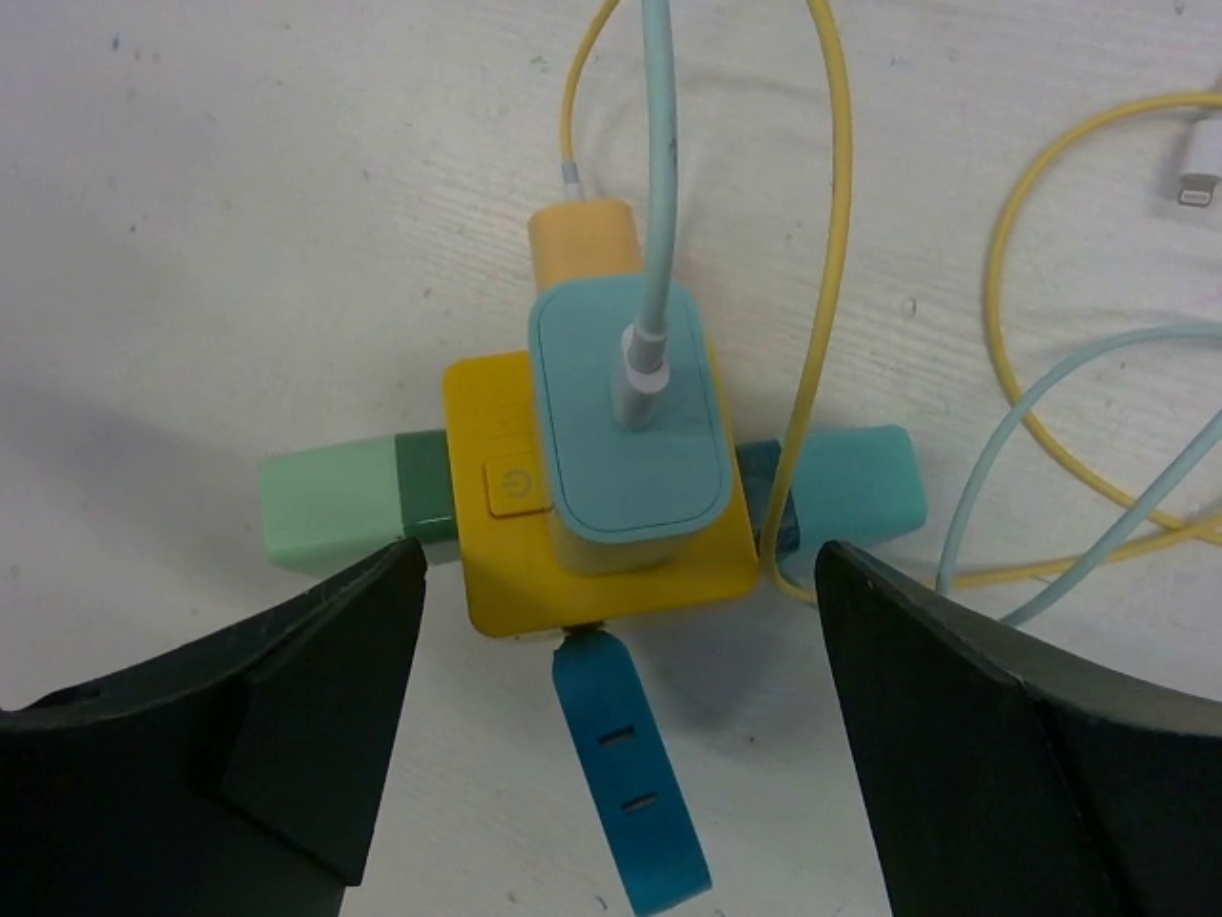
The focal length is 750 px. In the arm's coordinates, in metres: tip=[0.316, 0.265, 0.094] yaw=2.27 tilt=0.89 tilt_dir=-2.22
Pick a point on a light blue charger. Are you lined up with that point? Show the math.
Light blue charger: at (631, 440)
Going straight down, the gripper lands at: (619, 560)
Offset right in the image ≈ 0.011 m
Offset up in the image ≈ 0.023 m
Image right, in the arm's axes = (cos(yaw), sin(yaw)) = (cos(2.27), sin(2.27)) = (-0.644, 0.765)
Image up, in the arm's axes = (-sin(yaw), cos(yaw)) = (-0.765, -0.644)
Move = offset right × image right + offset up × image up = 0.011 × (-0.644, 0.765) + 0.023 × (-0.765, -0.644) = (-0.025, -0.006) m
Goal = tip + move = (0.316, 0.265) + (-0.025, -0.006) = (0.291, 0.259) m
Length of the move = √((-0.025)² + (-0.006)²) = 0.026 m
Lined up (within 0.02 m)? 0.026 ≥ 0.02, so no
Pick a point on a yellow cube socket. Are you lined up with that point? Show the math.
Yellow cube socket: at (501, 558)
Going straight down, the gripper lands at: (619, 560)
Offset right in the image ≈ -0.023 m
Offset up in the image ≈ 0.001 m
Image right, in the arm's axes = (cos(yaw), sin(yaw)) = (cos(2.27), sin(2.27)) = (-0.644, 0.765)
Image up, in the arm's axes = (-sin(yaw), cos(yaw)) = (-0.765, -0.644)
Move = offset right × image right + offset up × image up = -0.023 × (-0.644, 0.765) + 0.001 × (-0.765, -0.644) = (0.014, -0.018) m
Goal = tip + move = (0.316, 0.265) + (0.014, -0.018) = (0.330, 0.247) m
Length of the move = √(0.014² + (-0.018)²) = 0.023 m
Lined up (within 0.02 m)? 0.023 ≥ 0.02, so no
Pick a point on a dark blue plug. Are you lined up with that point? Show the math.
Dark blue plug: at (634, 788)
Going straight down, the gripper lands at: (619, 560)
Offset right in the image ≈ 0.006 m
Offset up in the image ≈ -0.041 m
Image right, in the arm's axes = (cos(yaw), sin(yaw)) = (cos(2.27), sin(2.27)) = (-0.644, 0.765)
Image up, in the arm's axes = (-sin(yaw), cos(yaw)) = (-0.765, -0.644)
Move = offset right × image right + offset up × image up = 0.006 × (-0.644, 0.765) + (-0.041) × (-0.765, -0.644) = (0.028, 0.031) m
Goal = tip + move = (0.316, 0.265) + (0.028, 0.031) = (0.344, 0.296) m
Length of the move = √(0.028² + 0.031²) = 0.042 m
Lined up (within 0.02 m)? 0.042 ≥ 0.02, so no
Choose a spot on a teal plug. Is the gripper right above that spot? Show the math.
Teal plug: at (854, 488)
Going straight down, the gripper lands at: (619, 560)
Offset right in the image ≈ 0.046 m
Offset up in the image ≈ 0.014 m
Image right, in the arm's axes = (cos(yaw), sin(yaw)) = (cos(2.27), sin(2.27)) = (-0.644, 0.765)
Image up, in the arm's axes = (-sin(yaw), cos(yaw)) = (-0.765, -0.644)
Move = offset right × image right + offset up × image up = 0.046 × (-0.644, 0.765) + 0.014 × (-0.765, -0.644) = (-0.040, 0.026) m
Goal = tip + move = (0.316, 0.265) + (-0.040, 0.026) = (0.276, 0.291) m
Length of the move = √((-0.040)² + 0.026²) = 0.048 m
Lined up (within 0.02 m)? 0.048 ≥ 0.02, so no
